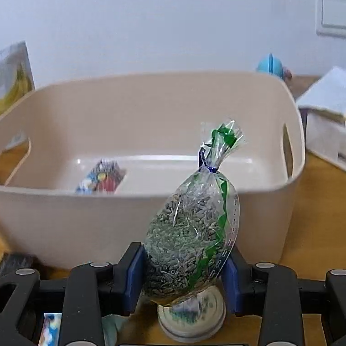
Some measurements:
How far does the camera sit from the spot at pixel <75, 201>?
22.2 cm
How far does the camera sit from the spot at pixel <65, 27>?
61.9 cm
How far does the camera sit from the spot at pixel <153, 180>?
40.6 cm
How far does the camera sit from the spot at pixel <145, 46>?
63.0 cm
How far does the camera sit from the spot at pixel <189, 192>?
12.9 cm
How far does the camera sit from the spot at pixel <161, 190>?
39.1 cm
